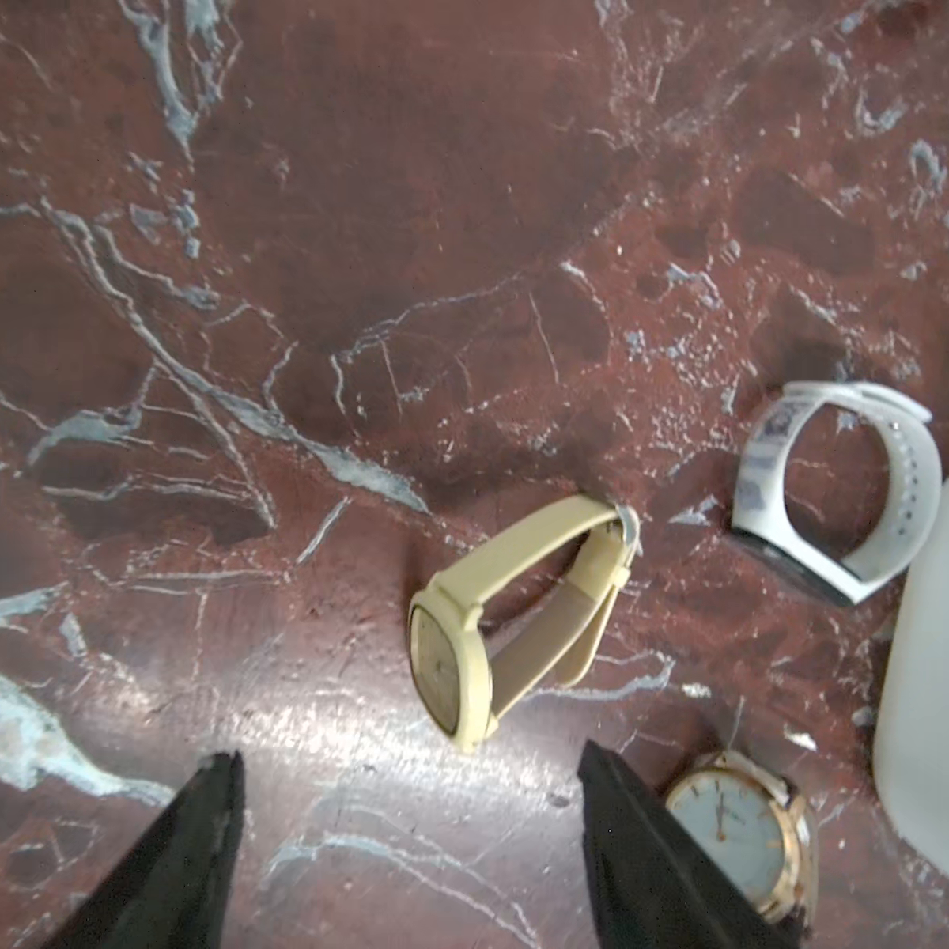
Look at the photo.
Query: After a 90-degree clockwise rotation of the image, is the white dial at (729, 839) positioned below or above the cream strap watch at (437, 665)?
Result: Below.
Query: If you traced a finger across the picture starting from its left side, would it hit the cream strap watch at (437, 665) after the white dial at (729, 839)?
Result: No.
